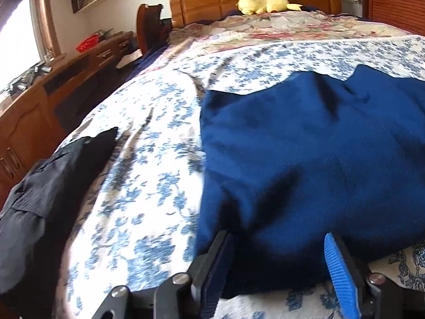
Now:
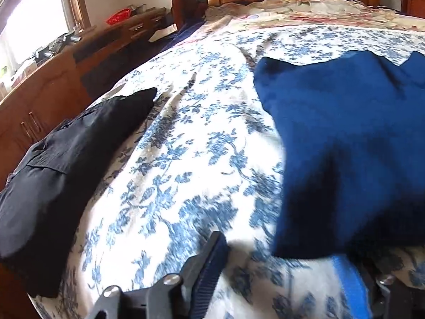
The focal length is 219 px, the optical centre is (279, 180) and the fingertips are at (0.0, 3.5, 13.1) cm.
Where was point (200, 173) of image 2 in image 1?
[150, 214]
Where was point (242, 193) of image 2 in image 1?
[180, 231]
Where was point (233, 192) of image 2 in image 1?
[173, 231]
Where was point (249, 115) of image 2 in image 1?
[194, 153]
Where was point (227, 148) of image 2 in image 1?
[172, 189]
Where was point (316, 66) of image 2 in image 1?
[259, 94]
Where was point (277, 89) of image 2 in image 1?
[218, 124]
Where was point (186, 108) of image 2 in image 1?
[142, 148]
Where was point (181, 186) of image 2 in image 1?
[135, 227]
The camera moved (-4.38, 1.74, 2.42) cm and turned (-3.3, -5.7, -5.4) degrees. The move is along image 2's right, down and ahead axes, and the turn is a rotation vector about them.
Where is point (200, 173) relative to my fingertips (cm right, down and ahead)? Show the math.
Same point in image 1: (150, 214)
Lens distortion: too large to triangulate
Depth by eye ≈ 17.3 cm
Right of the camera ≈ -6.5 cm
Down from the camera ≈ -0.6 cm
From the fingertips = (right, down, depth) - fingertips = (-6.5, -0.6, 17.3) - (0.0, 3.5, 13.1) = (-6.5, -4.1, 4.2) cm
Would closing now pinch that exact spot? no
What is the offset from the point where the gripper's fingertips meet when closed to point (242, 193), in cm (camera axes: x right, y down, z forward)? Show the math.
Same point in image 1: (180, 231)
Lens distortion: too large to triangulate
Depth by eye ≈ 15.0 cm
Right of the camera = (x - centre x) × depth / focal length = (242 - 279) × 15.0 / 219 = -2.5 cm
Down from the camera = (y - centre y) × depth / focal length = (193 - 180) × 15.0 / 219 = 0.9 cm
From the fingertips = (right, down, depth) - fingertips = (-2.5, 0.9, 15.0) - (0.0, 3.5, 13.1) = (-2.5, -2.6, 1.9) cm
Would closing now pinch that exact spot? no
